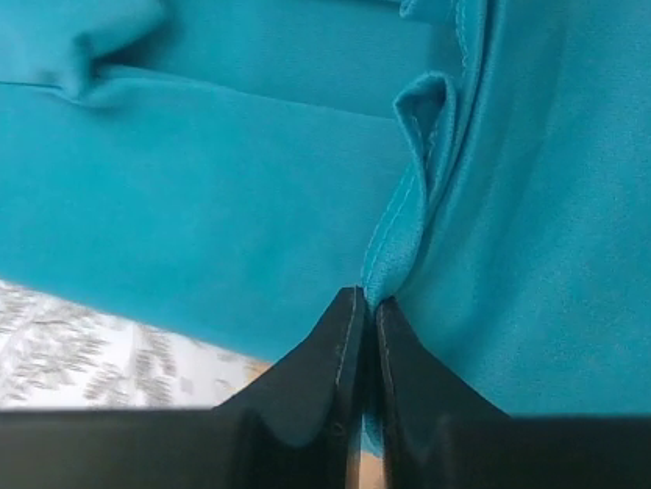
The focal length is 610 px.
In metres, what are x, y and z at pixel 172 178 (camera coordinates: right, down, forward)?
(-0.054, -0.023, 0.223)

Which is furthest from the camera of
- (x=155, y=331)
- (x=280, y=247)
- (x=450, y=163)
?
(x=155, y=331)

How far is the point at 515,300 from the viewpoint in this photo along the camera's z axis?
0.17 m

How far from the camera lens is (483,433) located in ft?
0.10

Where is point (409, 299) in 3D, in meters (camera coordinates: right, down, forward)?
(0.023, 0.015, 0.163)

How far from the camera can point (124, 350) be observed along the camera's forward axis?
23.6 centimetres

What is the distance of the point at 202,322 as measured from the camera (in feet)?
0.72

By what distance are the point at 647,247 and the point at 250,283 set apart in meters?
0.12

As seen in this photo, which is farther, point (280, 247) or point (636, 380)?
point (280, 247)

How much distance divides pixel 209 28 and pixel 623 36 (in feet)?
0.46

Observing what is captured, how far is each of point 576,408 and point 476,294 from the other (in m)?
0.04

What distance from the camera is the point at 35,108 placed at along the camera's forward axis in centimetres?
24.2

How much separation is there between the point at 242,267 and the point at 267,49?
7.7 cm

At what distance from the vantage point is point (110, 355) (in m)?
0.24

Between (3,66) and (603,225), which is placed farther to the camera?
(3,66)

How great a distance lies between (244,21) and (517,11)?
99 mm

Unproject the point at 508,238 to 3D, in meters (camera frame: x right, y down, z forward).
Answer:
(0.051, -0.002, 0.168)

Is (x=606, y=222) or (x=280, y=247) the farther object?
(x=280, y=247)

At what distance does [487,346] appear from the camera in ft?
0.55

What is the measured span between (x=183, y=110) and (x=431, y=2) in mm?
98

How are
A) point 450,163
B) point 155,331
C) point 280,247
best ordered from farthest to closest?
1. point 155,331
2. point 280,247
3. point 450,163

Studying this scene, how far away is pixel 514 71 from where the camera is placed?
0.17 meters

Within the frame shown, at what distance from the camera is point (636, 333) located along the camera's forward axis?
163 millimetres
